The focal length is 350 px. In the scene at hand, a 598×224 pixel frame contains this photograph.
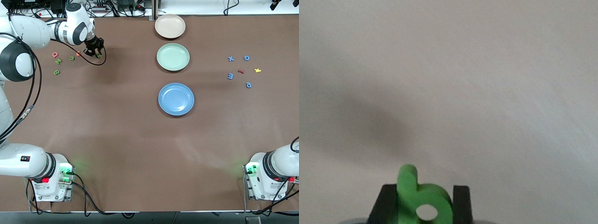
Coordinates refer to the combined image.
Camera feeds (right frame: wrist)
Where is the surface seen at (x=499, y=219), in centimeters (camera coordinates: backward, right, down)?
(-22.2, 3.1, 6.6)

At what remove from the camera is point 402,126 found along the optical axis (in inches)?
7.96

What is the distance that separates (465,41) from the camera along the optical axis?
0.20 metres

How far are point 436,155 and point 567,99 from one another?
0.09 metres

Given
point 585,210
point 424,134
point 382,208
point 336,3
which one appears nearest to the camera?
point 382,208

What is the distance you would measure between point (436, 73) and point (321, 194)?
96 mm

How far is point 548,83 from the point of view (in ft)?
0.68

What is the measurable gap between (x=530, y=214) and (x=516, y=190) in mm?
20

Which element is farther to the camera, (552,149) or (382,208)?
(552,149)

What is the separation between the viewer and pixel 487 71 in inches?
7.91

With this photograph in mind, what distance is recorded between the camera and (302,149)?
19.8 centimetres

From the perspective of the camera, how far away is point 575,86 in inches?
8.29

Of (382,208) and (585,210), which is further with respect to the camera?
(585,210)

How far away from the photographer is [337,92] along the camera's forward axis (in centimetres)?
19.4

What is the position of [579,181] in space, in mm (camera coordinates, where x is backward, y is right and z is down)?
(-227, 83, 44)

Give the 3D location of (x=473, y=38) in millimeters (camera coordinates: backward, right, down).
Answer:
(-196, 14, -42)

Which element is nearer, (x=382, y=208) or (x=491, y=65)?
(x=382, y=208)

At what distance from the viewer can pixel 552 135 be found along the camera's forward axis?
8.51 inches

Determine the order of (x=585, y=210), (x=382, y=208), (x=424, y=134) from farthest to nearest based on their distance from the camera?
(x=585, y=210) → (x=424, y=134) → (x=382, y=208)

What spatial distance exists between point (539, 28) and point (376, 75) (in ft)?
0.32

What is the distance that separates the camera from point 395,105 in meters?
0.20

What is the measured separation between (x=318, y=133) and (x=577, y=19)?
0.16 meters

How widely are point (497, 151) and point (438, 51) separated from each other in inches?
2.72
